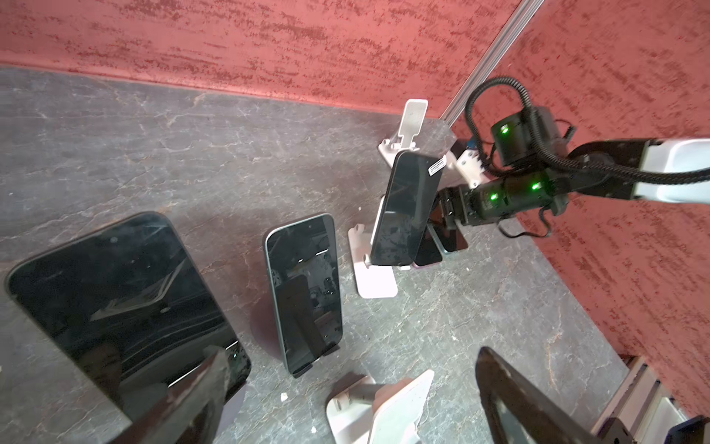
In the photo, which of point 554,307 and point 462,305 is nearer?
point 462,305

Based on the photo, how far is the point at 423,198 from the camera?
326 millimetres

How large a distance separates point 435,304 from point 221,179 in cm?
38.2

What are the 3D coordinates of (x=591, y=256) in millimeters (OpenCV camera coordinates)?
(557, 80, 578)

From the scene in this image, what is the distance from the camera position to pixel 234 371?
0.20 meters

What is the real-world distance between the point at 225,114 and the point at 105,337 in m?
0.40

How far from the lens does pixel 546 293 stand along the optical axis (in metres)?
0.53

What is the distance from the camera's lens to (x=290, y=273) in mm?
221

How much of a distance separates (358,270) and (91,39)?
524 millimetres

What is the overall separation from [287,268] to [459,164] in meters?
0.35

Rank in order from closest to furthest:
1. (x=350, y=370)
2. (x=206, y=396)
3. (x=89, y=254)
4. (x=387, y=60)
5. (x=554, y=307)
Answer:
1. (x=206, y=396)
2. (x=89, y=254)
3. (x=350, y=370)
4. (x=554, y=307)
5. (x=387, y=60)

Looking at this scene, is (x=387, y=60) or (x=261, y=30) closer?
(x=261, y=30)

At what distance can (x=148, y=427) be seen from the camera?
0.202 feet

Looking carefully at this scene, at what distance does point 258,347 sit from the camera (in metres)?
0.28

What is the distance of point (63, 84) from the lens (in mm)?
364

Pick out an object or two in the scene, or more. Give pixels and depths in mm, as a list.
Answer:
- empty white stand (385, 408): 182 mm
- larger black phone (115, 291): 144 mm

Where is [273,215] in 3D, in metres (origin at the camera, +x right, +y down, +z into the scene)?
(-0.119, -0.005, 0.379)

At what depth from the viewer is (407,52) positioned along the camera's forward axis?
0.60 metres
